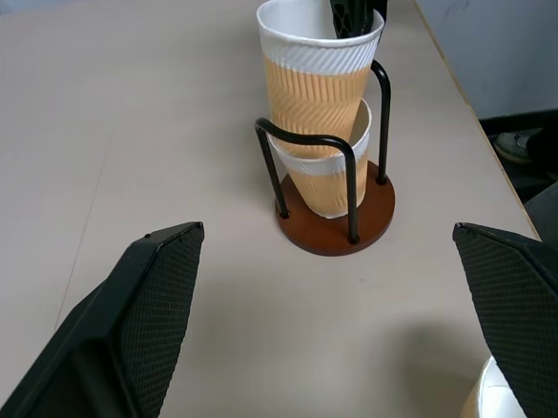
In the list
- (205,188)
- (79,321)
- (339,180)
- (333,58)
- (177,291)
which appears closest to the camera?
(79,321)

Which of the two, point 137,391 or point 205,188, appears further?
point 205,188

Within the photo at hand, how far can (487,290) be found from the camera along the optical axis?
0.087 m

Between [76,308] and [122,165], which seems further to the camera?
[122,165]

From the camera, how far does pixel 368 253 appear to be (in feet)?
0.960

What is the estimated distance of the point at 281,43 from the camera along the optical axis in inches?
7.43

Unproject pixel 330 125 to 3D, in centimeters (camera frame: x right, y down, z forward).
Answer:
(3.1, -5.0, 22.3)

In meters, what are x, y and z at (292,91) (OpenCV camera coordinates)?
(0.008, -0.066, 0.208)

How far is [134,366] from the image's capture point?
0.065 meters

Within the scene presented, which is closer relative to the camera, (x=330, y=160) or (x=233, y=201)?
(x=330, y=160)

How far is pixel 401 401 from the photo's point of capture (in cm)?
23.1

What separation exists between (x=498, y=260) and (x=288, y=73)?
151 millimetres

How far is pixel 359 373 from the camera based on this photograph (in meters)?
0.246

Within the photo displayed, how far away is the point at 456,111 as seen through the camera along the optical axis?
359 mm

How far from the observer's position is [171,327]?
3.14 inches

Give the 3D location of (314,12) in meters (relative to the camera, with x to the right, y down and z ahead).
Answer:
(0.021, -0.119, 0.224)

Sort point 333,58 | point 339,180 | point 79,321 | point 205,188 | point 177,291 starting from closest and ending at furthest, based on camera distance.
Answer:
point 79,321 < point 177,291 < point 333,58 < point 339,180 < point 205,188

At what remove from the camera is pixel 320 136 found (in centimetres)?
21.8

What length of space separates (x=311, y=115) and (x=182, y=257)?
15.0cm

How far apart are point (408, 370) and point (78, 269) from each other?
284mm

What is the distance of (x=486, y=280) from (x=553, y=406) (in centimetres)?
2.9

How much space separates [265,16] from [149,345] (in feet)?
0.638

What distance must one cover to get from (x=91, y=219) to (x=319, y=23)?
0.278 meters
